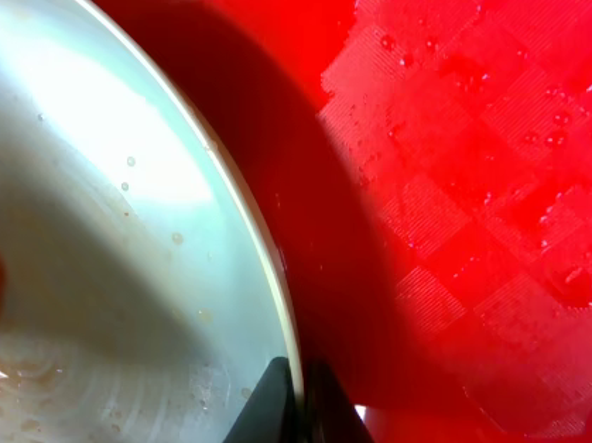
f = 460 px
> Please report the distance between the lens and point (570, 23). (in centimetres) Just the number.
7.0
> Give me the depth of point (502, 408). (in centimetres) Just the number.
8.7
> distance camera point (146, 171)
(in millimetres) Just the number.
98
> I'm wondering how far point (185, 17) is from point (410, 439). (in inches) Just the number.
3.8
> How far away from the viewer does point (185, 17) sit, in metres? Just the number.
0.091
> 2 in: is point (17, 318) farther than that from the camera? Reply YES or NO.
YES.
